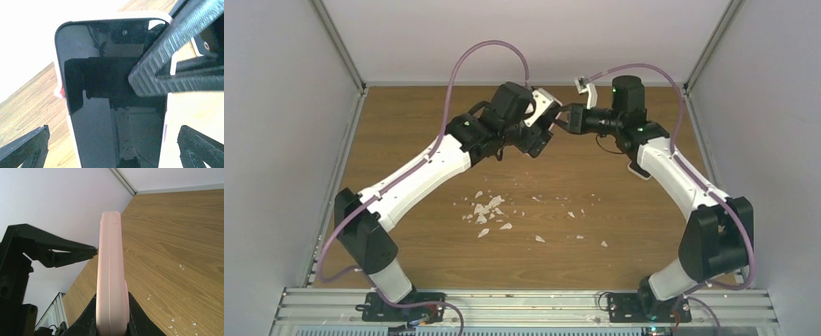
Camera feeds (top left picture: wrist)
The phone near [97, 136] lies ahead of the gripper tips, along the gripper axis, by 6mm.
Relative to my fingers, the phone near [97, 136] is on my left.
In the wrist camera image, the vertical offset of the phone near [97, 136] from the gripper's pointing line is 8mm down.
